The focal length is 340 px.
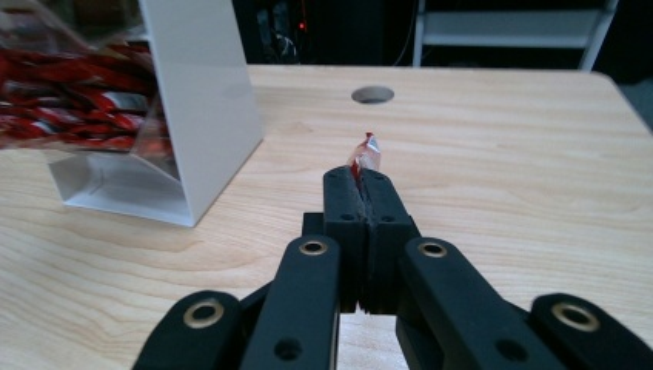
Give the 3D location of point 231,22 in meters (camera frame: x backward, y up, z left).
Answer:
(-0.264, 0.129, 0.075)

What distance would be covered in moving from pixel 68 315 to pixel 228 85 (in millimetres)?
190

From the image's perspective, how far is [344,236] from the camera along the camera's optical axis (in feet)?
0.26

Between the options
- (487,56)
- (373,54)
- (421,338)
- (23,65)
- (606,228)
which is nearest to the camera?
(421,338)

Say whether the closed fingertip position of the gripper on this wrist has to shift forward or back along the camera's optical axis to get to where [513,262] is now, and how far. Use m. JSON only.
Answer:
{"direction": "forward", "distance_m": 0.087}

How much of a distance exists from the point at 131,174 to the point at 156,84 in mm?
113

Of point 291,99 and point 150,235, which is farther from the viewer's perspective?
point 291,99

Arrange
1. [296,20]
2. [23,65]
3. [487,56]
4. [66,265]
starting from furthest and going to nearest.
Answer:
[487,56], [296,20], [66,265], [23,65]

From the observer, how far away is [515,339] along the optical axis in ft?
0.16

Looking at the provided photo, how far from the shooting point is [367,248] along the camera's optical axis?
0.276 feet

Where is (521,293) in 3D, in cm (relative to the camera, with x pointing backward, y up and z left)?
(-18.5, -6.0, -10.8)

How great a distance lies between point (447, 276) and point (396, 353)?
0.12m

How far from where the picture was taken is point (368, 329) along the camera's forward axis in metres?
0.18

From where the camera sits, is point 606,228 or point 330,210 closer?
point 330,210

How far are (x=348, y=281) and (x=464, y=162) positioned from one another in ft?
0.75

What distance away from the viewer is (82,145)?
0.629 feet

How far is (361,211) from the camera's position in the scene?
3.48 inches

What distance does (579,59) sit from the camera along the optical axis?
1632 mm

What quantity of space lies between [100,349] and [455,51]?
2169 millimetres

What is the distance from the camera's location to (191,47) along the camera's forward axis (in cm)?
22.4

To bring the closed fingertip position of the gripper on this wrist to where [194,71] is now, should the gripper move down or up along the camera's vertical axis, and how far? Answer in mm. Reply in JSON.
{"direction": "up", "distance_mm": 85}

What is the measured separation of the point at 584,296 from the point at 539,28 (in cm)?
174.6

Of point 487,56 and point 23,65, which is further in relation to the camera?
point 487,56

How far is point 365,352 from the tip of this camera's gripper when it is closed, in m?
0.10

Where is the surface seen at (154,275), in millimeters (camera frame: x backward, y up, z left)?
(-220, -60, 113)

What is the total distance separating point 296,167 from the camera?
296mm

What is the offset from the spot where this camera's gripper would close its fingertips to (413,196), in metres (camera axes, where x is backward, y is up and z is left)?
(-0.140, -0.002, -0.057)
